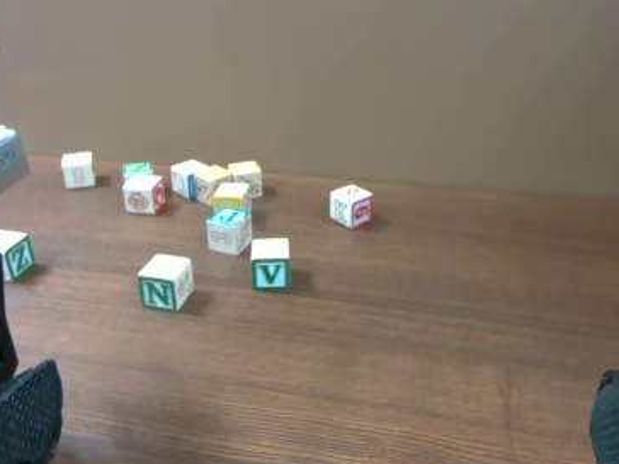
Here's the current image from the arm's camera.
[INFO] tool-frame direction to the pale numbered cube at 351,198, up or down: down
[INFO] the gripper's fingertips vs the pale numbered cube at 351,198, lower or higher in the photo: lower
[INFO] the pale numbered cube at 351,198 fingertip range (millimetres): 438
